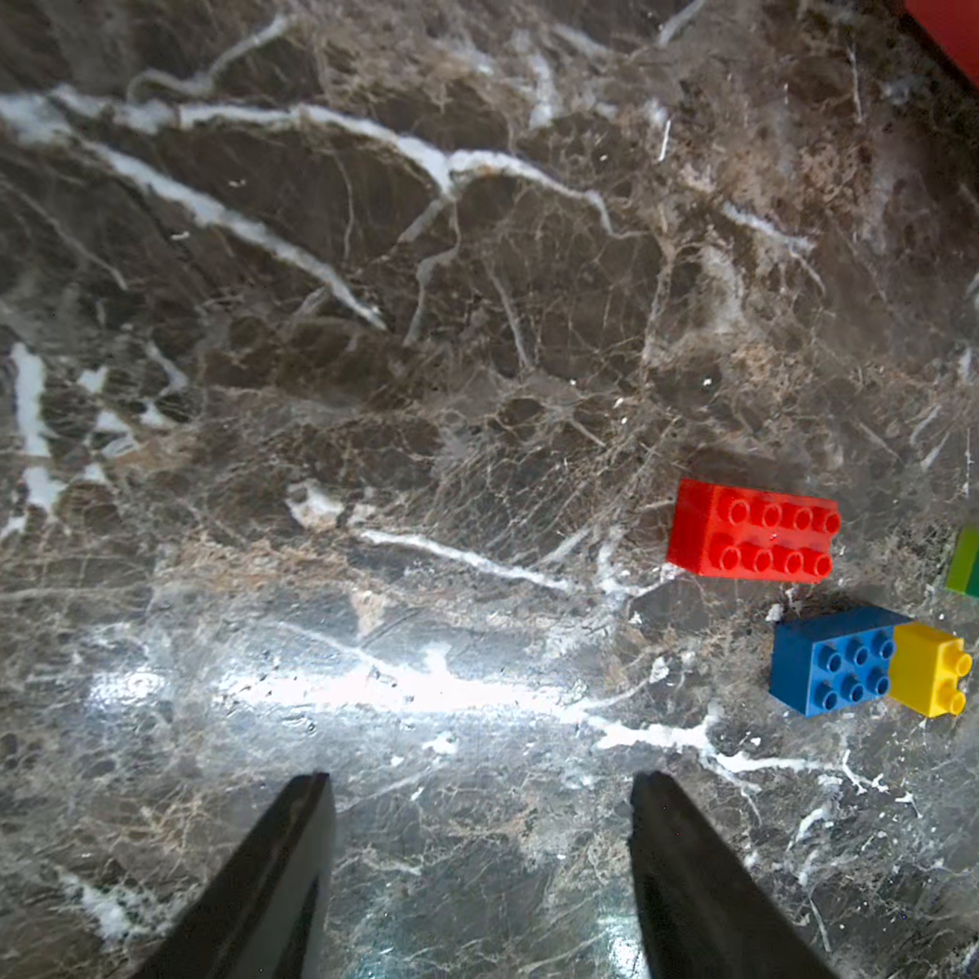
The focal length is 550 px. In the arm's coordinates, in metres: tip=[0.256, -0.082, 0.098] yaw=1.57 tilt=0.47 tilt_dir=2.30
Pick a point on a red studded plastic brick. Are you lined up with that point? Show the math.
Red studded plastic brick: at (750, 535)
Going straight down, the gripper lands at: (381, 612)
Gap right in the picture ≈ 0.134 m
Gap up in the picture ≈ 0.016 m
Picture right, in the arm's axes = (cos(yaw), sin(yaw)) = (cos(1.57), sin(1.57)) = (0.001, 1.000)
Picture up, in the arm's axes = (-sin(yaw), cos(yaw)) = (-1.000, 0.001)
Move = gap right × picture right + gap up × picture up = 0.134 × (0.001, 1.000) + 0.016 × (-1.000, 0.001) = (-0.016, 0.134) m
Target = tip + move = (0.256, -0.082) + (-0.016, 0.134) = (0.240, 0.052) m
Length of the move = √((-0.016)² + 0.134²) = 0.135 m
Lined up (within 0.02 m)? 0.135 ≥ 0.02, so no
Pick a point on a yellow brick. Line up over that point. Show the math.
Yellow brick: at (929, 664)
Going straight down, the gripper lands at: (381, 612)
Gap right in the picture ≈ 0.222 m
Gap up in the picture ≈ -0.040 m
Picture right, in the arm's axes = (cos(yaw), sin(yaw)) = (cos(1.57), sin(1.57)) = (0.001, 1.000)
Picture up, in the arm's axes = (-sin(yaw), cos(yaw)) = (-1.000, 0.001)
Move = gap right × picture right + gap up × picture up = 0.222 × (0.001, 1.000) + (-0.040) × (-1.000, 0.001) = (0.040, 0.222) m
Target = tip + move = (0.256, -0.082) + (0.040, 0.222) = (0.296, 0.140) m
Length of the move = √(0.040² + 0.222²) = 0.226 m
Lined up before moving (within 0.02 m)? 0.226 ≥ 0.02, so no
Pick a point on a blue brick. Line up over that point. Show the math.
Blue brick: at (815, 678)
Going straight down, the gripper lands at: (381, 612)
Gap right in the picture ≈ 0.178 m
Gap up in the picture ≈ -0.046 m
Picture right, in the arm's axes = (cos(yaw), sin(yaw)) = (cos(1.57), sin(1.57)) = (0.001, 1.000)
Picture up, in the arm's axes = (-sin(yaw), cos(yaw)) = (-1.000, 0.001)
Move = gap right × picture right + gap up × picture up = 0.178 × (0.001, 1.000) + (-0.046) × (-1.000, 0.001) = (0.046, 0.178) m
Target = tip + move = (0.256, -0.082) + (0.046, 0.178) = (0.302, 0.096) m
Length of the move = √(0.046² + 0.178²) = 0.184 m
Lined up before moving (within 0.02 m)? 0.184 ≥ 0.02, so no
